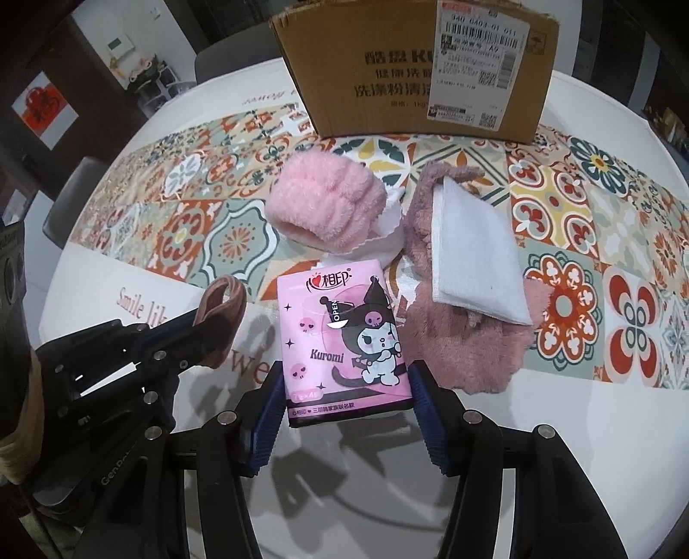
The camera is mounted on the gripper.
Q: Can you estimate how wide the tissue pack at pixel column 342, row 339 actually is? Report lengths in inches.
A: Around 2 inches.
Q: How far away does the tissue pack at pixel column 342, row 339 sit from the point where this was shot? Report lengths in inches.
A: Around 4 inches.
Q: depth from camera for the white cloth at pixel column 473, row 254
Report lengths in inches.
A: Around 5 inches.
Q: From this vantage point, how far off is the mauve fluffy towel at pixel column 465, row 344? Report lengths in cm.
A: Around 15 centimetres.
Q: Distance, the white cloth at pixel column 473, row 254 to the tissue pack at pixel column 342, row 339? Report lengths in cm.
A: Around 9 centimetres.
